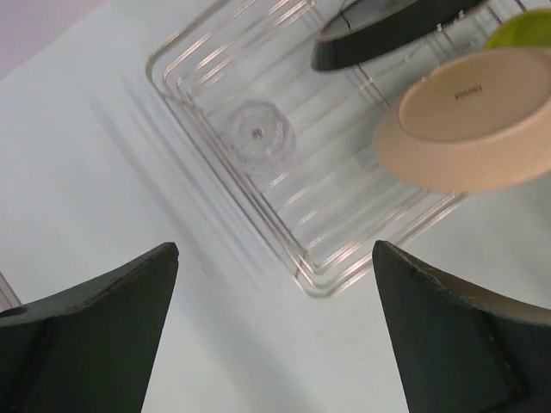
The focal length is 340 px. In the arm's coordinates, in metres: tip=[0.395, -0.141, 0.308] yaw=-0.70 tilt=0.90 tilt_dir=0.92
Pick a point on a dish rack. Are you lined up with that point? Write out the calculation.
Dish rack: pixel (320, 211)
Going straight down, the gripper lands at: (290, 222)
Gap right in the picture ≈ 0.040 m
Gap up in the picture ≈ 0.015 m
Picture right, in the arm's axes = (cos(yaw), sin(yaw)) = (cos(-0.70), sin(-0.70)) = (0.765, -0.644)
Picture up, in the arm's axes = (-sin(yaw), cos(yaw)) = (0.644, 0.765)
Move = gap right × picture right + gap up × picture up = 0.040 × (0.765, -0.644) + 0.015 × (0.644, 0.765) = (0.040, -0.014) m
Target = tip + move = (0.395, -0.141) + (0.040, -0.014) = (0.435, -0.155) m
Distance to move = √(0.040² + (-0.014)²) = 0.042 m
Lined up (within 0.02 m)? 0.042 ≥ 0.02, so no
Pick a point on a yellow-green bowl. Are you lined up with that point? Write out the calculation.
Yellow-green bowl: pixel (529, 29)
Going straight down, the gripper lands at: (290, 222)
Gap right in the picture ≈ 0.246 m
Gap up in the picture ≈ 0.198 m
Picture right, in the arm's axes = (cos(yaw), sin(yaw)) = (cos(-0.70), sin(-0.70)) = (0.765, -0.644)
Picture up, in the arm's axes = (-sin(yaw), cos(yaw)) = (0.644, 0.765)
Move = gap right × picture right + gap up × picture up = 0.246 × (0.765, -0.644) + 0.198 × (0.644, 0.765) = (0.316, -0.007) m
Target = tip + move = (0.395, -0.141) + (0.316, -0.007) = (0.711, -0.148) m
Distance to move = √(0.316² + (-0.007)²) = 0.316 m
Lined up (within 0.02 m)? 0.316 ≥ 0.02, so no
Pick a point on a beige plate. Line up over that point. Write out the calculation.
Beige plate: pixel (469, 129)
Going straight down, the gripper lands at: (290, 222)
Gap right in the picture ≈ 0.162 m
Gap up in the picture ≈ 0.087 m
Picture right, in the arm's axes = (cos(yaw), sin(yaw)) = (cos(-0.70), sin(-0.70)) = (0.765, -0.644)
Picture up, in the arm's axes = (-sin(yaw), cos(yaw)) = (0.644, 0.765)
Move = gap right × picture right + gap up × picture up = 0.162 × (0.765, -0.644) + 0.087 × (0.644, 0.765) = (0.180, -0.038) m
Target = tip + move = (0.395, -0.141) + (0.180, -0.038) = (0.575, -0.179) m
Distance to move = √(0.180² + (-0.038)²) = 0.184 m
Already lined up (within 0.02 m)? 0.184 ≥ 0.02, so no
